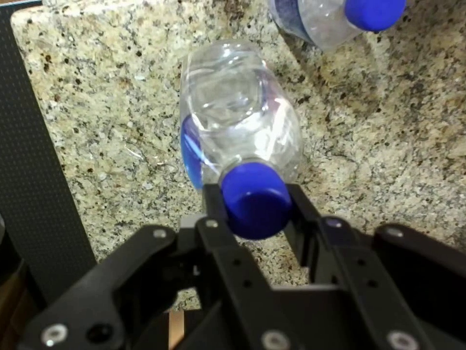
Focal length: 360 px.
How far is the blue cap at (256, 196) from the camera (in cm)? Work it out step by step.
True span ≈ 3.5 cm
Edge pixels: (249, 162), (265, 237)
Span in the image = √((265 - 249)² + (237 - 162)²) = 77 px
Distance from the camera = focal length × true span / span in the image = 360 × 3.5 / 77 = 16.4 cm
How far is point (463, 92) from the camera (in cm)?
42.8
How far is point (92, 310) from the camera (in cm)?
8.7
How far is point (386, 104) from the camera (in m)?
0.43
